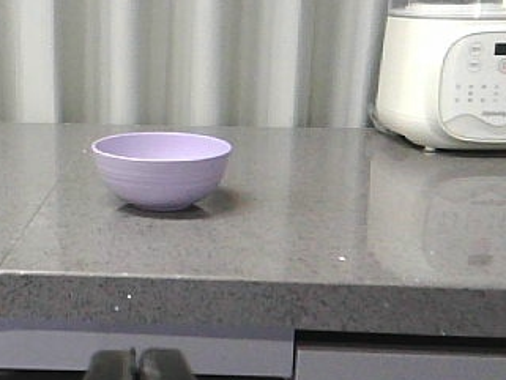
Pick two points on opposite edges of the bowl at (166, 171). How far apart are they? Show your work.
True size ≈ 11.1 cm
Endpoints: (100, 171), (223, 171)
Size in pixels = 223 − 100 = 123 px
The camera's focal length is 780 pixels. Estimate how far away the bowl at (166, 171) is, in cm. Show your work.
Distance from the camera = focal length × true size / size in pixels = 780 × 11.1 / 123 = 70.4 cm
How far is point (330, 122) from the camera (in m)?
1.194
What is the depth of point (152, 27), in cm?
115.8
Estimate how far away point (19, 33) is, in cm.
117.5
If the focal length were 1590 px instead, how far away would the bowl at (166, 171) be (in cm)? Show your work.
Distance from the camera = focal length × true size / size in pixels = 1590 × 11.1 / 123 = 143.5 cm
